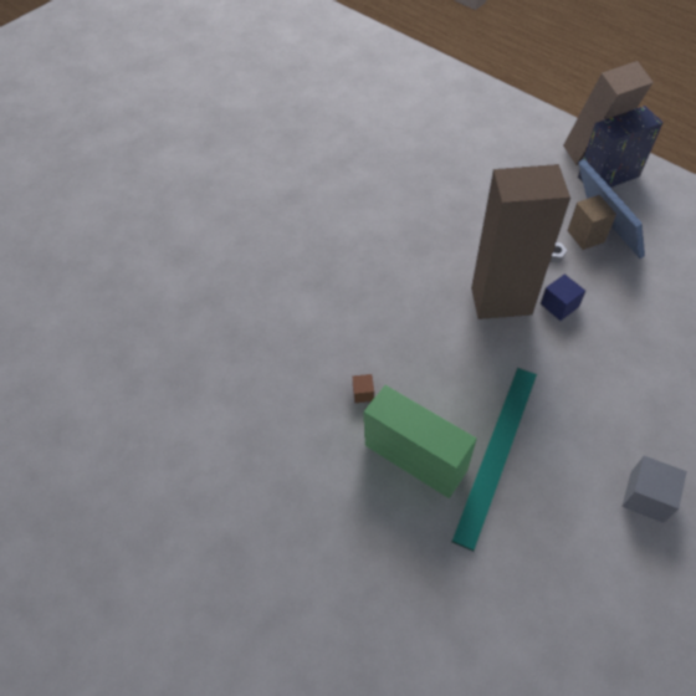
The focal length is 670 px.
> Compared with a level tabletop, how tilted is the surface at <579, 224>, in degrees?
90
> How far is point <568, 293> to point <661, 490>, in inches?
11
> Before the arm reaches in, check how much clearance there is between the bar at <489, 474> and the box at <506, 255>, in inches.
3
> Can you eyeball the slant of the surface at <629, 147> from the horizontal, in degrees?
90
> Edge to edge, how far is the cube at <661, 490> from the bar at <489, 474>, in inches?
5
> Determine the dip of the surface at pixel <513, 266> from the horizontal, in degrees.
90
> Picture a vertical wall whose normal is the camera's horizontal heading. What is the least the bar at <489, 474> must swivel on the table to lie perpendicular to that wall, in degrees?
28
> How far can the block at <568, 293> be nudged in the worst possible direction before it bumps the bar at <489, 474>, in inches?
4
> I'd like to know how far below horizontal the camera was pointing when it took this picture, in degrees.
57
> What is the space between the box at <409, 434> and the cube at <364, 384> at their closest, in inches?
1
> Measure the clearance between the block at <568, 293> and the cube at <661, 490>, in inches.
9
